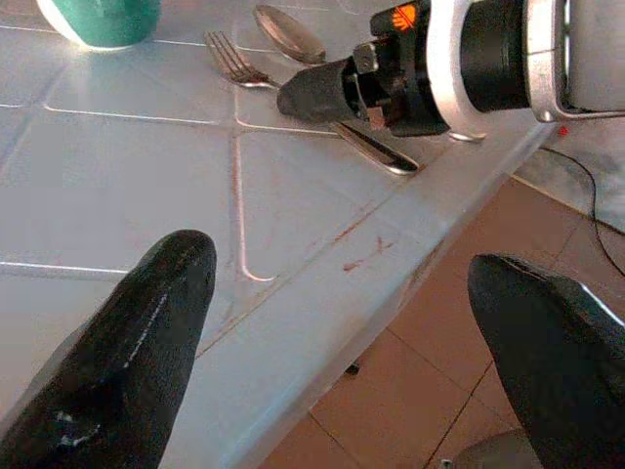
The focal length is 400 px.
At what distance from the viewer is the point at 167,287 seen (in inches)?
2.84

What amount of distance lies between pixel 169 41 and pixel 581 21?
270mm

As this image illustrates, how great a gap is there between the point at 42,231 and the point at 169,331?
120mm

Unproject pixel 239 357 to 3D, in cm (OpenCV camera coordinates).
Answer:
(-2.4, 4.1, 12.7)

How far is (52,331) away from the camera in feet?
0.416

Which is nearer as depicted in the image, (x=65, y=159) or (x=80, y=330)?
(x=80, y=330)

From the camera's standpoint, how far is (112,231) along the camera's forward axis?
15.9 centimetres

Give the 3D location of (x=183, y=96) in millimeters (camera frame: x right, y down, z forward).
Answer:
(-80, -82, 240)

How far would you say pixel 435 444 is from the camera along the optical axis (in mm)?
820

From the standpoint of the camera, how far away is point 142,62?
10.61 inches

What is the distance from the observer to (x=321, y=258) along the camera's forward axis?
0.523 feet

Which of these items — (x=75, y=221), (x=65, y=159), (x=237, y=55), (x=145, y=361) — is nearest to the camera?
(x=145, y=361)

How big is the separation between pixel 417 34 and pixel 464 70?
0.078 feet

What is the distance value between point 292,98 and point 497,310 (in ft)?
0.532

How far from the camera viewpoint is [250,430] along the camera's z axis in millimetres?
112

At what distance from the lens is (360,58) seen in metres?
0.169

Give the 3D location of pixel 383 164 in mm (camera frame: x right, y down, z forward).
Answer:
(36, -35, 205)

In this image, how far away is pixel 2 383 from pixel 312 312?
0.095 meters

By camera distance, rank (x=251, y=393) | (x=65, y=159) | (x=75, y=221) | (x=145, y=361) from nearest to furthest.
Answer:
(x=145, y=361)
(x=251, y=393)
(x=75, y=221)
(x=65, y=159)

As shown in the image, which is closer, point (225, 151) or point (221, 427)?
point (221, 427)

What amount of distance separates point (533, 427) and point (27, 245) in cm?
17.3

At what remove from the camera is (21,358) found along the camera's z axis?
120 mm

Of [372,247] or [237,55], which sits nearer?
[372,247]
